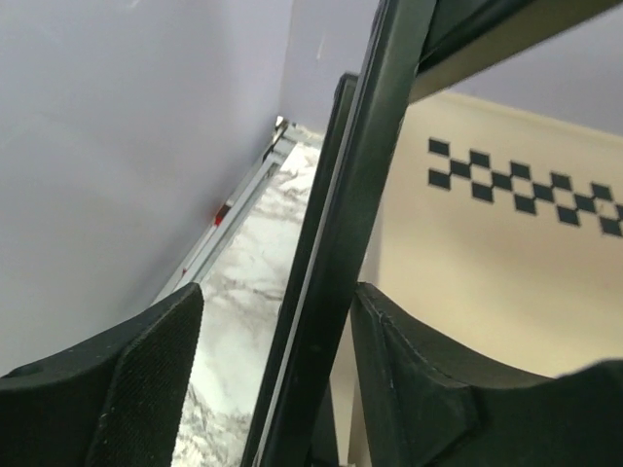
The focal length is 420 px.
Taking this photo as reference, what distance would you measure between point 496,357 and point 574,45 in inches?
13.60

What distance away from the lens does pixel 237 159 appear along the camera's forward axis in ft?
1.598

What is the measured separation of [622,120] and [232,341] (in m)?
0.430

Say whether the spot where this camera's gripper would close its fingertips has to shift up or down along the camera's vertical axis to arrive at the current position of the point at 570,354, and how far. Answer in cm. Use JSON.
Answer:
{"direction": "down", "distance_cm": 3.1}

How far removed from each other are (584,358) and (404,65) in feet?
0.492

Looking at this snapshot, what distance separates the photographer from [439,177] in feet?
0.724

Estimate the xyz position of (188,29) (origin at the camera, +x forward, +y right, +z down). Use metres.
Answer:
(0.287, -0.085, -0.140)

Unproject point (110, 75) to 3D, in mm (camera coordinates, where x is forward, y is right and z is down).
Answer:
(229, -111, -88)

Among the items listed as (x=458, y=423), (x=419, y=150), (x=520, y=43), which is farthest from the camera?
(x=419, y=150)

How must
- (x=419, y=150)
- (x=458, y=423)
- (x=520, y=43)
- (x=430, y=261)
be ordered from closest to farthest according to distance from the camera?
(x=458, y=423)
(x=520, y=43)
(x=430, y=261)
(x=419, y=150)

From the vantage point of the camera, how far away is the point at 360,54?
18.85 inches

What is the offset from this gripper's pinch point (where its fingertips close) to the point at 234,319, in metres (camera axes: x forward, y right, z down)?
(0.251, -0.061, 0.062)

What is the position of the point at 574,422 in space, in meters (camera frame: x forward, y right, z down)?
(0.039, 0.024, 0.018)

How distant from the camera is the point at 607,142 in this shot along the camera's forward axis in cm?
26.5

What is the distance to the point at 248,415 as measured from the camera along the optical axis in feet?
1.169

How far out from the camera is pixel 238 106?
0.434m

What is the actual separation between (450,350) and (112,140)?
0.241m

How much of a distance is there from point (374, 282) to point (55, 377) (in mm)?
131

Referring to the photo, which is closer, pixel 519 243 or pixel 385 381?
pixel 385 381

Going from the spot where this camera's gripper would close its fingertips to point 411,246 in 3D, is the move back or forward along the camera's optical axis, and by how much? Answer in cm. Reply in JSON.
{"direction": "forward", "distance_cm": 4.3}

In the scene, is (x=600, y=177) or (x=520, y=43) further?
(x=600, y=177)

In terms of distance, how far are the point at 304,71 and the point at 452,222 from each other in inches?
14.70

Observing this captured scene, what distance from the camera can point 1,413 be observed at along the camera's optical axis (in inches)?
1.76

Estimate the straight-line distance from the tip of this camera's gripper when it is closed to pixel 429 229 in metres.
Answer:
0.088

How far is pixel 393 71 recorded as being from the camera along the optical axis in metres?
0.110

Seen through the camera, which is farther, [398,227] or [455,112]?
[455,112]

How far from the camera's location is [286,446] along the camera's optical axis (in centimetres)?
12.9
